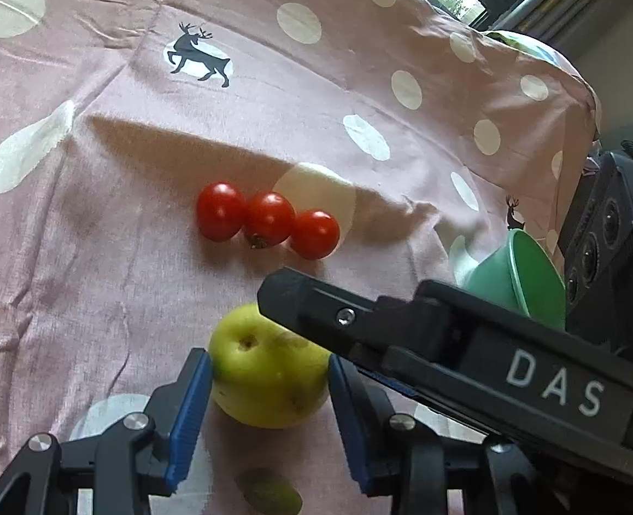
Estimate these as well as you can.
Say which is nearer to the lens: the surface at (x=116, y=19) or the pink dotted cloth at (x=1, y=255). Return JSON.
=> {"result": "pink dotted cloth at (x=1, y=255)"}
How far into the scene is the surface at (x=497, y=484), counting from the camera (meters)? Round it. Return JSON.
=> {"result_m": 0.05}
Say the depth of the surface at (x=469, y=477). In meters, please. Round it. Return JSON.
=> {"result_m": 0.06}
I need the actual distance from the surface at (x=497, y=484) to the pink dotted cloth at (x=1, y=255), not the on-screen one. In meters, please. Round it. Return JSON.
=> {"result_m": 0.17}
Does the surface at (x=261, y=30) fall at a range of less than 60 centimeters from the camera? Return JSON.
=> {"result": true}
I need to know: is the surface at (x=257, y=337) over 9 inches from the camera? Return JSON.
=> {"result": false}
